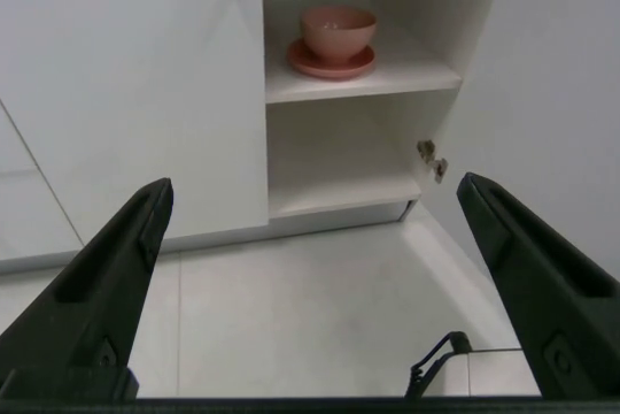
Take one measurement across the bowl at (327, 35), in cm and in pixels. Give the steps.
True span ≈ 12.7 cm
Edges: (302, 35), (372, 35)
Apparent span = 372 - 302 = 70 px
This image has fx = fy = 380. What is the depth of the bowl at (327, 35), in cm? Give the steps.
Depth = focal length · true span / apparent span = 380 · 12.7 / 70 = 68.9 cm
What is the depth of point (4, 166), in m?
0.60
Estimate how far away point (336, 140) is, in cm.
100.5
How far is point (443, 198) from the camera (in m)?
0.82
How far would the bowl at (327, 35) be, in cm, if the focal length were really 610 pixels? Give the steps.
Depth = focal length · true span / apparent span = 610 · 12.7 / 70 = 110.7 cm
